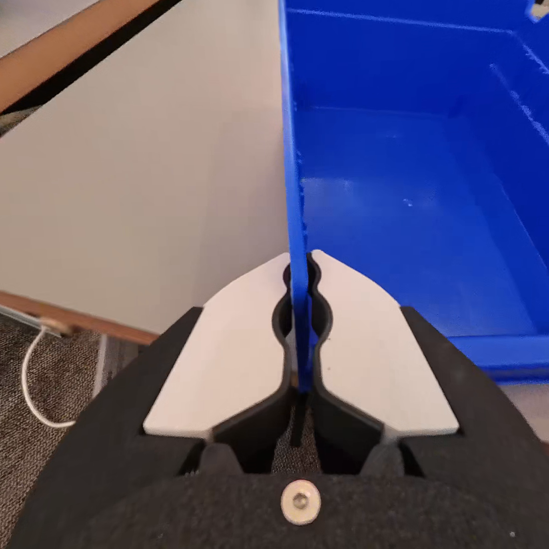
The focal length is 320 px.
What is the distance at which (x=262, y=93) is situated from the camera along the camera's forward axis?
0.337 meters

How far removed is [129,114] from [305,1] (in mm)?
179

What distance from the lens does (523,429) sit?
0.190 ft

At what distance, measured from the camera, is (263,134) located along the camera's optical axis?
30.0 centimetres

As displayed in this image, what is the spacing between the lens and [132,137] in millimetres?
291

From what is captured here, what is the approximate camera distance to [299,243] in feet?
0.382

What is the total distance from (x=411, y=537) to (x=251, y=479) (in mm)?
25

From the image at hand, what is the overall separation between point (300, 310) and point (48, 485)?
7.8 cm

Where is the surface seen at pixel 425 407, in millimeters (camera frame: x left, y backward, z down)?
(-32, -64, 28)

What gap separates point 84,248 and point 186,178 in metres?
0.091

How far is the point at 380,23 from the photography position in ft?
0.861

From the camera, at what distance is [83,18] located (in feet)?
1.181

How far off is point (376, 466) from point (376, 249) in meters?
0.190

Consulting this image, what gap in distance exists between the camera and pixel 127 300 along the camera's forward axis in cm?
20.6

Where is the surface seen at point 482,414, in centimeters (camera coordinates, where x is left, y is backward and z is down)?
(-4.2, -6.1, 2.8)

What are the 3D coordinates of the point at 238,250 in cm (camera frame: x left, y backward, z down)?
(2.3, -22.7, -1.7)

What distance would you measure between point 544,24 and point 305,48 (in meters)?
0.187

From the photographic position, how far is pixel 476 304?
0.204m
